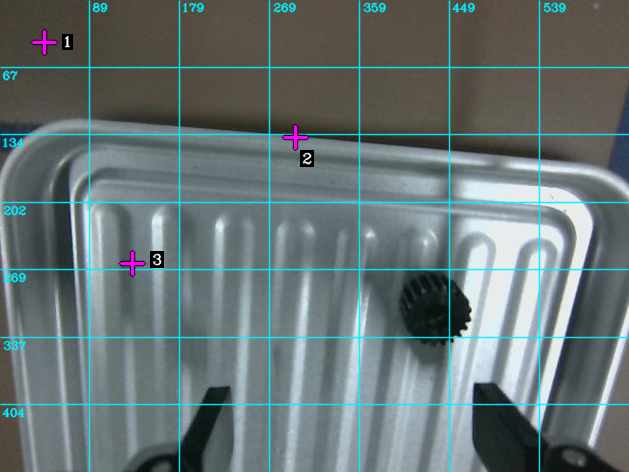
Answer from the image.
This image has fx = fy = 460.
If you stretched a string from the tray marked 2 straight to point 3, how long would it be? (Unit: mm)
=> Measured in 3D, the distance from the tray marked 2 to point 3 is 70 millimeters.
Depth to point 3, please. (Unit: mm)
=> Looking through the camera, point 3 is about 155 millimeters away.
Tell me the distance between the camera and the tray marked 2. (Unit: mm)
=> From where the picture was taken, the tray marked 2 is about 146 millimeters away.
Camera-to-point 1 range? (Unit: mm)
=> The camera is separated from point 1 by 139 millimeters.
